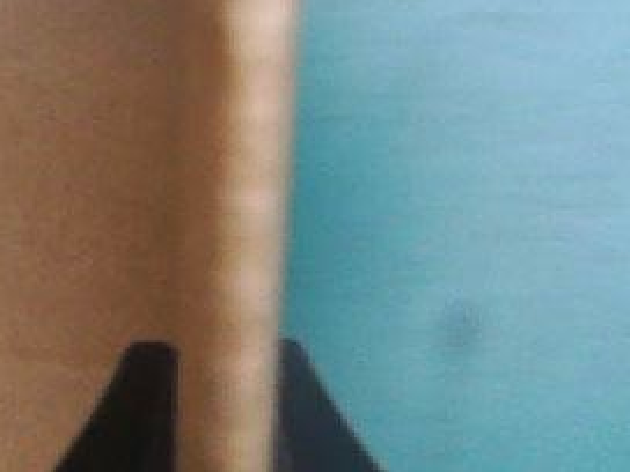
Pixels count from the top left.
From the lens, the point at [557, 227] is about 22.2 cm away.
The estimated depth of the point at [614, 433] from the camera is 22.9 cm.
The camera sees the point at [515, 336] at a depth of 22.5 cm.
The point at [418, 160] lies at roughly 21.7 cm from the camera.
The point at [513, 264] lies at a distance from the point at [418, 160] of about 2.7 cm.
